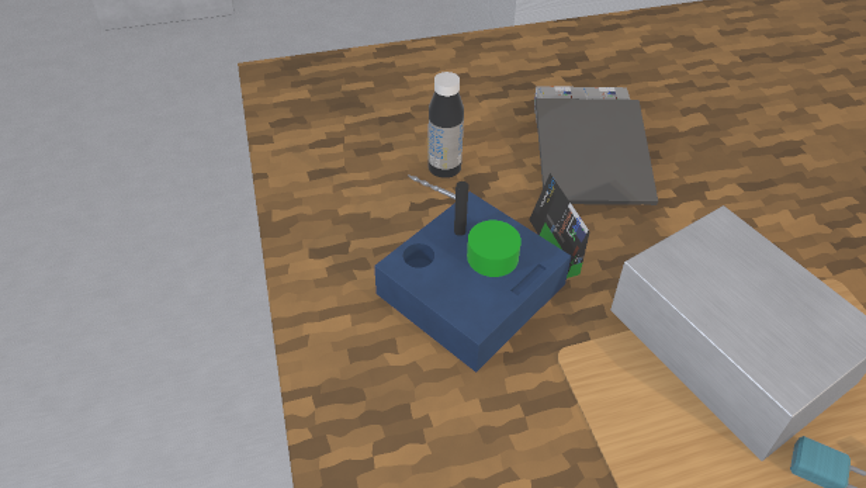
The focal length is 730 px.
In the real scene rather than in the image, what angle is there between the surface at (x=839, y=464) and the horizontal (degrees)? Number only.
1
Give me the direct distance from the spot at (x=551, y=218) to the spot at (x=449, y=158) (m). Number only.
0.155
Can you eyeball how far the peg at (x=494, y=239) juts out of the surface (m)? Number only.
0.028
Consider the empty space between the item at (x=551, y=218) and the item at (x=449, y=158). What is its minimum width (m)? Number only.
0.116
